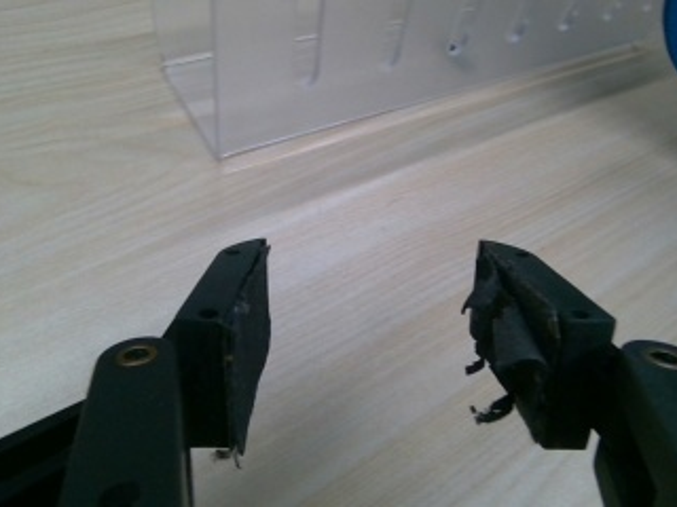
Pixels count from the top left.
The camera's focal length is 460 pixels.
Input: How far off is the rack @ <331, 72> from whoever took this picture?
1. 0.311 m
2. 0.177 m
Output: 2.
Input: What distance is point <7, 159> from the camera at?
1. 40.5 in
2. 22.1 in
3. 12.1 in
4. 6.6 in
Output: 4.
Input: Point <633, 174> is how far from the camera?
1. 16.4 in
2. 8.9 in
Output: 2.
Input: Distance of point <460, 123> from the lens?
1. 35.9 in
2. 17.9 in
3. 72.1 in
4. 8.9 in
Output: 4.
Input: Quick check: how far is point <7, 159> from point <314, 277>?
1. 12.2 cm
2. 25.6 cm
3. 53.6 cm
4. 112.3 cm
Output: 1.
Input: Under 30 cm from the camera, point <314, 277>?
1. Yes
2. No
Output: 1.
